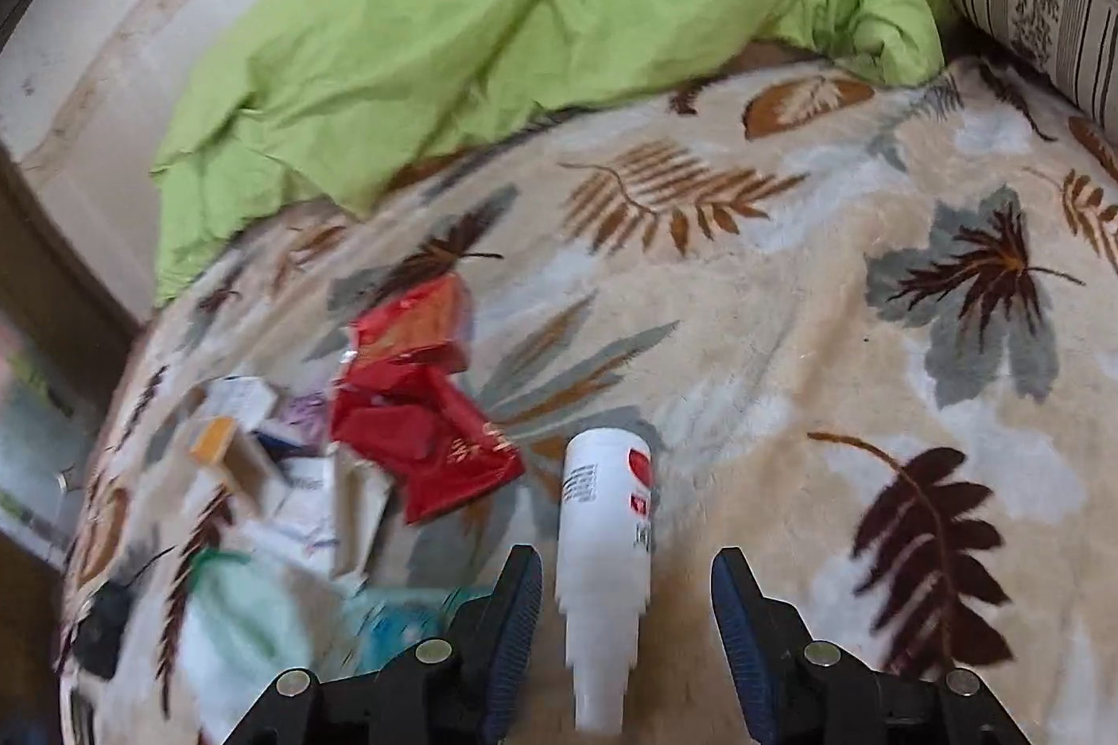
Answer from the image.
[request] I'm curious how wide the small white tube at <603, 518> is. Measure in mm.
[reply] about 29 mm
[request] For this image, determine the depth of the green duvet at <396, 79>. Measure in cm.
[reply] about 32.8 cm
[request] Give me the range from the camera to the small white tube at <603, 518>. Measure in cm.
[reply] about 15.0 cm
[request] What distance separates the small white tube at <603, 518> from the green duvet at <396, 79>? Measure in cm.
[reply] about 44.2 cm
